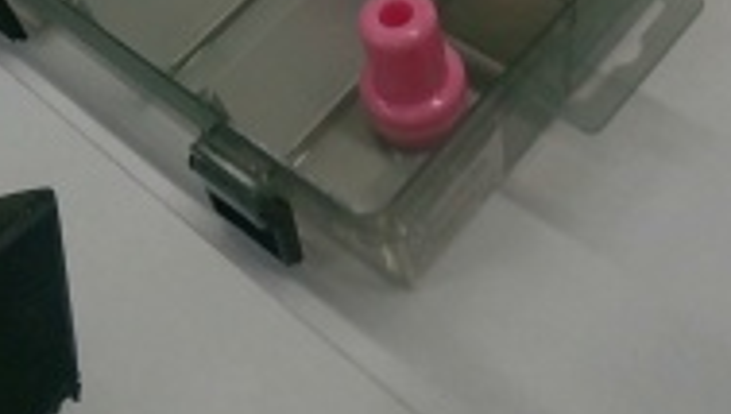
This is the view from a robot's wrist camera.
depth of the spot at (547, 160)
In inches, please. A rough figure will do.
8
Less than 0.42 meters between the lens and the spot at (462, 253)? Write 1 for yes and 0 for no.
1
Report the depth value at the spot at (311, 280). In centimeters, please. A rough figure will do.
20
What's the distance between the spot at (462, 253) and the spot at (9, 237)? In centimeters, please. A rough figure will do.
13
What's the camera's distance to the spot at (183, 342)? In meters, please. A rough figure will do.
0.20
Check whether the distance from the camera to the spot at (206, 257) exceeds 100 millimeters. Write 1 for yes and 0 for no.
1
